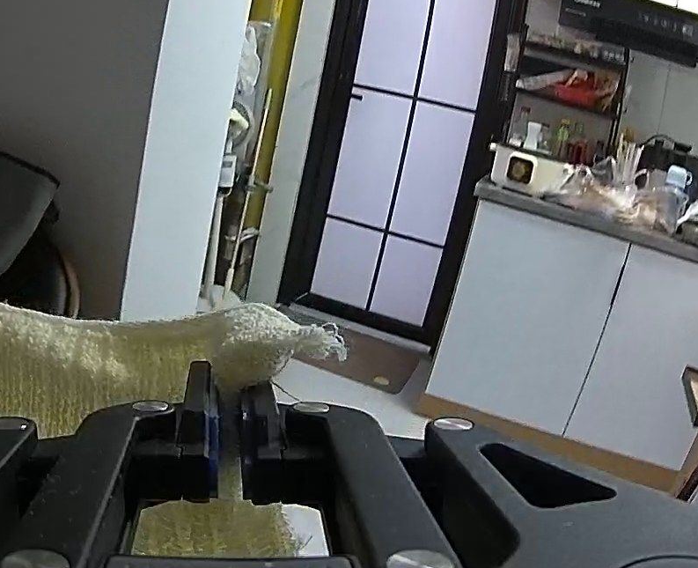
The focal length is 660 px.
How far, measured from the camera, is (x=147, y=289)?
96.1 cm

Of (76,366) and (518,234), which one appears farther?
(518,234)

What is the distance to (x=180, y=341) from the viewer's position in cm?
15.3

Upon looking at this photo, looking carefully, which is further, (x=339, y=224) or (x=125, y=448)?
(x=339, y=224)

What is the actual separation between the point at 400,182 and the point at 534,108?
608 millimetres

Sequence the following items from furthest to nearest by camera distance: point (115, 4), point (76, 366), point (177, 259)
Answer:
point (177, 259), point (115, 4), point (76, 366)

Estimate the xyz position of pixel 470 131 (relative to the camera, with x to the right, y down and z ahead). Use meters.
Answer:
(0.467, -0.559, 2.391)

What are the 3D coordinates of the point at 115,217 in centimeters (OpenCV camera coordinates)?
(-32.2, -9.1, 86.4)

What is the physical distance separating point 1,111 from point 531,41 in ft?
6.02

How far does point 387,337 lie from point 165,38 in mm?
2010

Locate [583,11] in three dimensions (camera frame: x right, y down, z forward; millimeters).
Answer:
(762, -817, 1827)

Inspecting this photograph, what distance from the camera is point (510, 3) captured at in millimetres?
2194

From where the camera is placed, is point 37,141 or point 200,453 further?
point 37,141

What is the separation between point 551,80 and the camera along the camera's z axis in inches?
84.10

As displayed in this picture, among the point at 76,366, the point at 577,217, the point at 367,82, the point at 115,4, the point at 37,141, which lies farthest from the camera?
the point at 367,82

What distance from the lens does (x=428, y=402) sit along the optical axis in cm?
212.7

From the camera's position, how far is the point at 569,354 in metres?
1.93

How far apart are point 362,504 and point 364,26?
2.54 metres

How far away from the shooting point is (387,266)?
2.62m

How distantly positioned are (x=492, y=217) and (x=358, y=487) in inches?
74.51

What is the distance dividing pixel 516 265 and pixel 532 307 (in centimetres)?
14.0

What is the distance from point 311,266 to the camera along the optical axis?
270.9 centimetres

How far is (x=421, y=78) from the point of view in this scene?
2.39 meters
